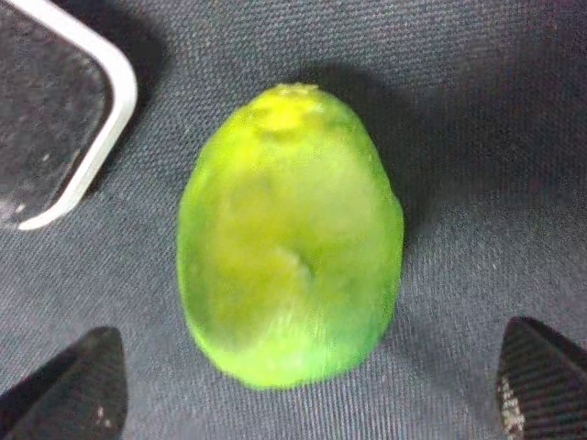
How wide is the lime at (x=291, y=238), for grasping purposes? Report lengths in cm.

Somewhere near 5.9 cm.

